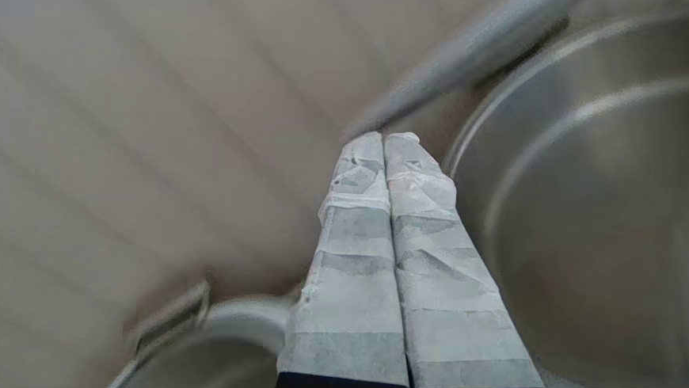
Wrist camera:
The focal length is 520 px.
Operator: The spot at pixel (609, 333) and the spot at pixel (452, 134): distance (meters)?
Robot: My estimate is 0.223 meters.
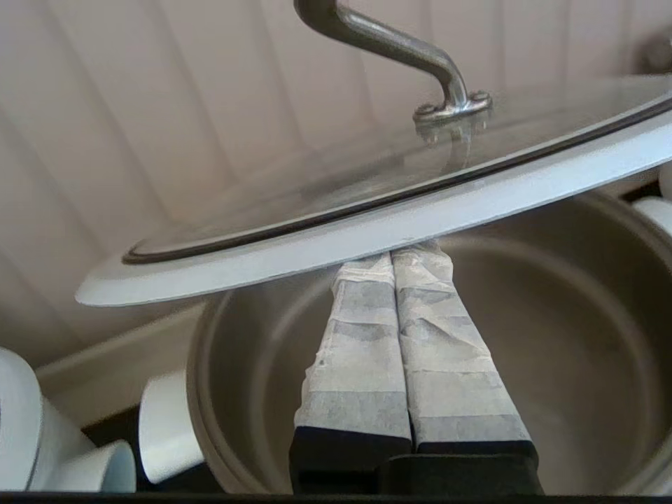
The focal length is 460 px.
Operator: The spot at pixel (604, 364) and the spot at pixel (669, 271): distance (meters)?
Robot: My estimate is 0.083 meters.
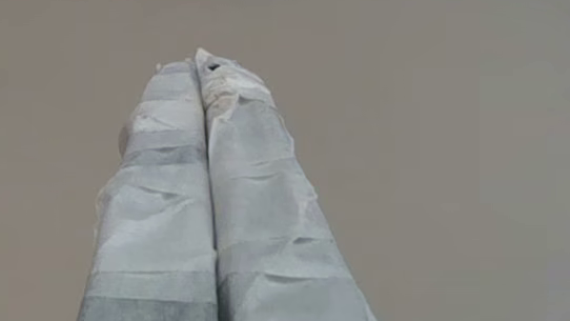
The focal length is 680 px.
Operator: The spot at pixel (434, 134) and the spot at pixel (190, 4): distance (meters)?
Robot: My estimate is 0.121 meters.
